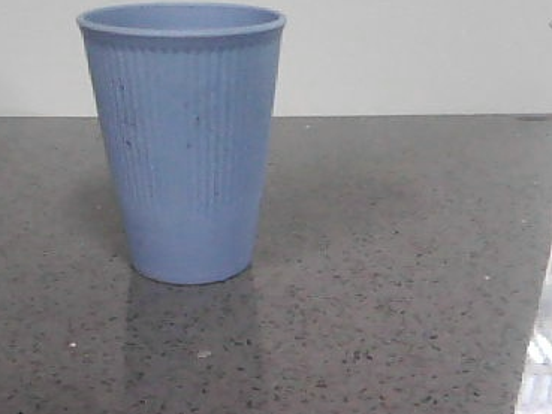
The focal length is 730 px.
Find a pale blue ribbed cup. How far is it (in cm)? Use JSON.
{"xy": [184, 142], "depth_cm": 28.1}
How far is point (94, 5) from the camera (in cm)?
53.1
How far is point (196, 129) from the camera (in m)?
0.278
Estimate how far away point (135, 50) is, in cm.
26.4
